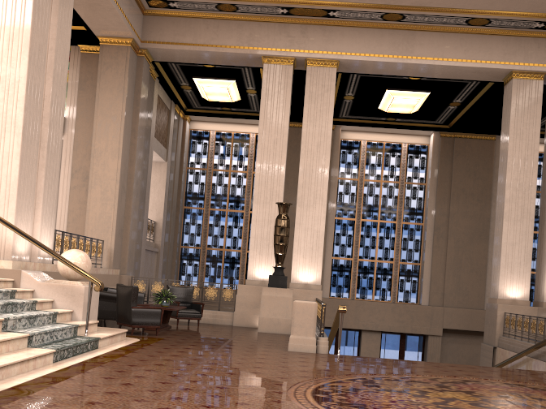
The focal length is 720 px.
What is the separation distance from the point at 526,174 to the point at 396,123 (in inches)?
287

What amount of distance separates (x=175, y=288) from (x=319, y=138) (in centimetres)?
487

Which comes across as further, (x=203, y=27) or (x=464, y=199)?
(x=464, y=199)

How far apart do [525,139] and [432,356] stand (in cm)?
860

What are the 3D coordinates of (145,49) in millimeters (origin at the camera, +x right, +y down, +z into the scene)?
(-3005, -3655, 17205)

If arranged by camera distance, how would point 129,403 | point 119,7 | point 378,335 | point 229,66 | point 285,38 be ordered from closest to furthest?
point 129,403
point 119,7
point 285,38
point 229,66
point 378,335

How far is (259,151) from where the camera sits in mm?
16921

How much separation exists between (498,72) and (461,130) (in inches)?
242

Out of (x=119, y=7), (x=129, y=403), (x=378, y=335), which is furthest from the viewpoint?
(x=378, y=335)

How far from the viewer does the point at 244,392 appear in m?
6.69

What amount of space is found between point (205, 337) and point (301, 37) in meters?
7.86

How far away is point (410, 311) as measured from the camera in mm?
22674

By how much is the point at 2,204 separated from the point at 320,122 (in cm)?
848

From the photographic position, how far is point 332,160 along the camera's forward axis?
2370 cm

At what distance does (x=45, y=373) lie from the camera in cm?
686

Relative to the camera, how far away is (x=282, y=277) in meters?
15.1

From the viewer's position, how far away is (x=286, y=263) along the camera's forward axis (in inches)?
917

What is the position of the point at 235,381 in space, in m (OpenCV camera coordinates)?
(-0.40, 1.86, 7.40)

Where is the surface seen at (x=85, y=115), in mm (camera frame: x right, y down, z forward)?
(-4450, -2101, 17152)

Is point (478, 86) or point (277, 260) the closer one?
point (277, 260)

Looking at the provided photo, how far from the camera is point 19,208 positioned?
10.6 meters

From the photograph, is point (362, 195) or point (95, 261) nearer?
point (95, 261)

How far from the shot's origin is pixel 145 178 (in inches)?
740
